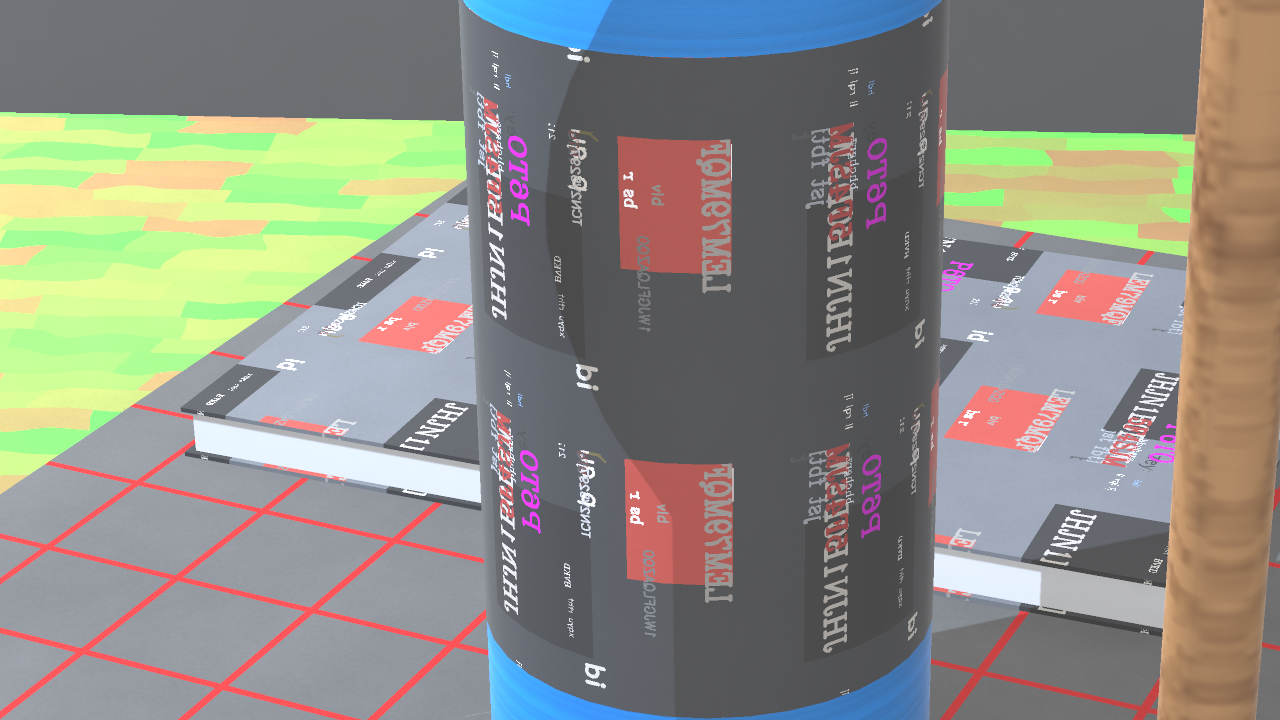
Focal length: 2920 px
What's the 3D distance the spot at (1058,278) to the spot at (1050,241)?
2.1 inches.
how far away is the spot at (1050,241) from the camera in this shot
29.4 inches.
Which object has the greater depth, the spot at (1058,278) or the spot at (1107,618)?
The spot at (1058,278).
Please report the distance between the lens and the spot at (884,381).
17.8 inches.
